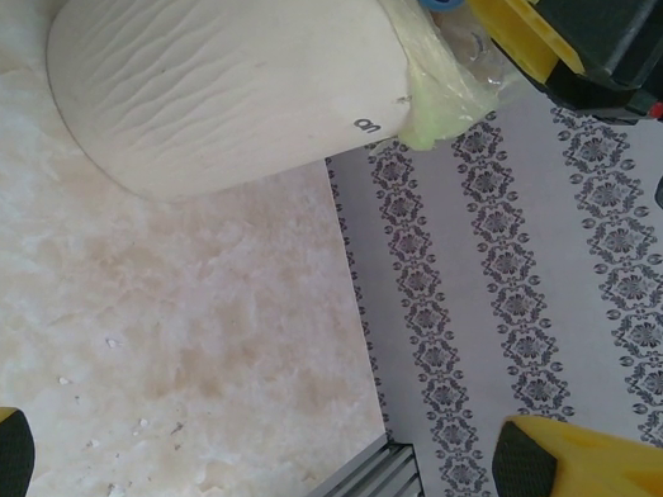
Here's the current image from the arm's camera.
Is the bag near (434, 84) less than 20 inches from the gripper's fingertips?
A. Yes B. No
A
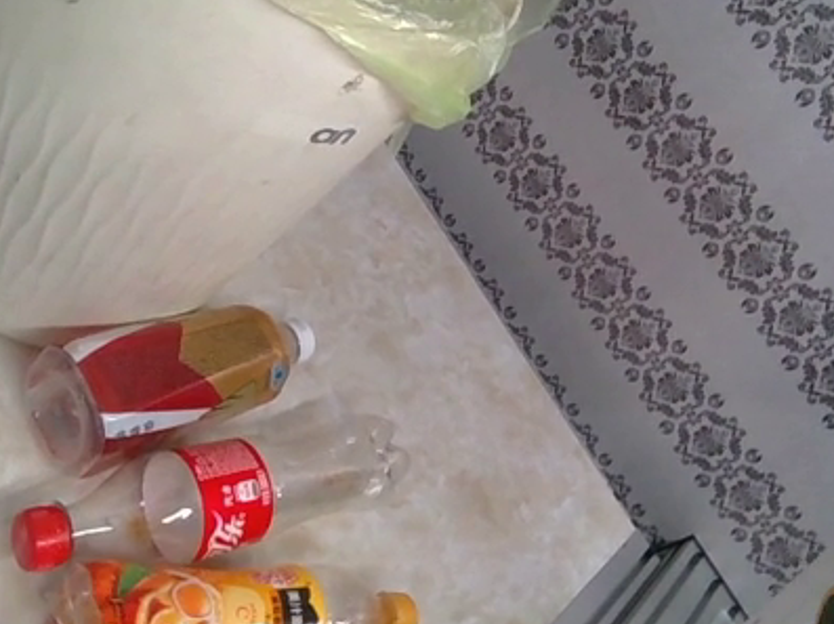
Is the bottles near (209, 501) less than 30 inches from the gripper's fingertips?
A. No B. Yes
B
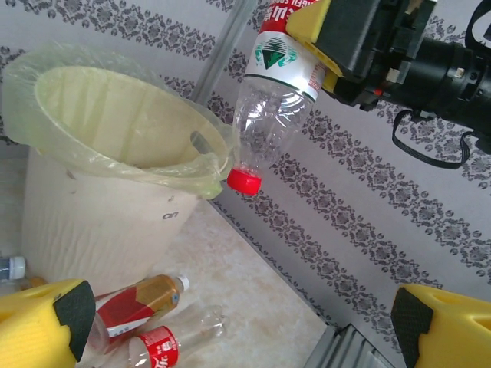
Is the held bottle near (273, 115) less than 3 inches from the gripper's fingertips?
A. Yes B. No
B
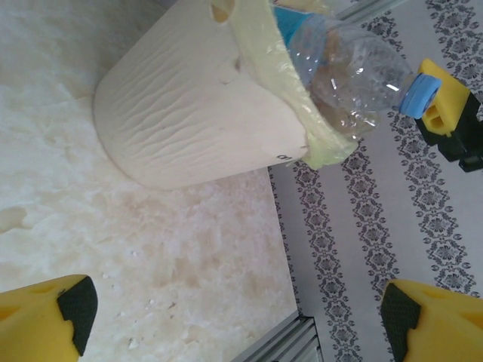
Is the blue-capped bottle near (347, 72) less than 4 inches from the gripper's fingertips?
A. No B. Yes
A
